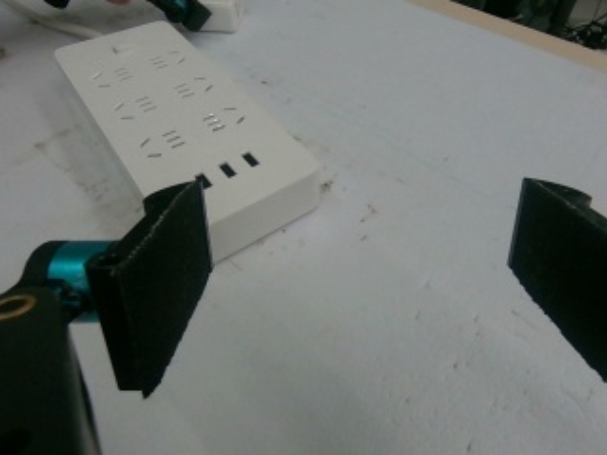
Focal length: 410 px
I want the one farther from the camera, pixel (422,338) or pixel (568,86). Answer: pixel (568,86)
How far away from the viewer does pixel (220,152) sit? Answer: 23.0 centimetres
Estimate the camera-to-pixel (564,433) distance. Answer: 16.1 centimetres
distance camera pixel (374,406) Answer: 17.1 centimetres
